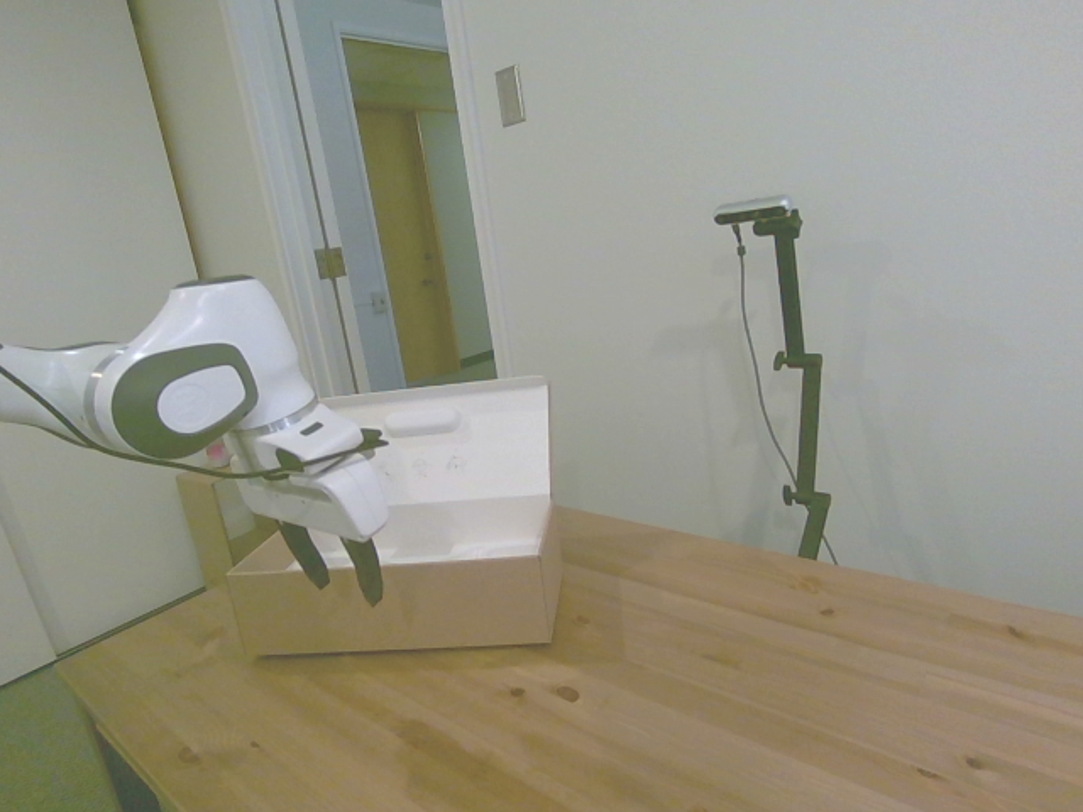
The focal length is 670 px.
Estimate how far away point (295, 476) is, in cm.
60.8
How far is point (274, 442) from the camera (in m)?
0.592
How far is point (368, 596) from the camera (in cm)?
67.3
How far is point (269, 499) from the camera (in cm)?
68.2
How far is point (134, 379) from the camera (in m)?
0.497
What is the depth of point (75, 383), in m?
0.538
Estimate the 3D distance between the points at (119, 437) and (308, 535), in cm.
24.8
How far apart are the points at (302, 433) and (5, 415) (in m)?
0.221
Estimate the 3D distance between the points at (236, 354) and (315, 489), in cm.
14.8
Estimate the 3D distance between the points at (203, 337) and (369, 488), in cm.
18.8
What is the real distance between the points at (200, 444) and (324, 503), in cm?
12.7
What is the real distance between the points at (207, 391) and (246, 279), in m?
0.108
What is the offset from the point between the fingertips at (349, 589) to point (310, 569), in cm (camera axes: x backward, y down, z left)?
-0.7, -2.0, 4.4
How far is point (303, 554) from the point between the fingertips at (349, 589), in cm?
6.2
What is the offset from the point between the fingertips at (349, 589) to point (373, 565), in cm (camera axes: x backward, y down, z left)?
4.4, -3.6, -3.6
